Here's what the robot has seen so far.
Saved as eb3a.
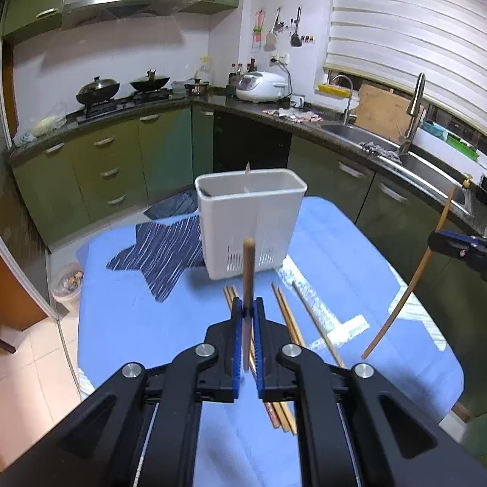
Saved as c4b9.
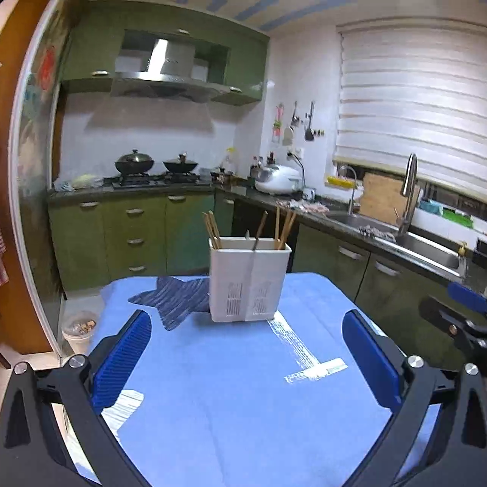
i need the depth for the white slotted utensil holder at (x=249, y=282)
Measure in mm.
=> 422 mm
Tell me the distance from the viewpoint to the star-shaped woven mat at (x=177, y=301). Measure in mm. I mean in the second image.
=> 494 mm
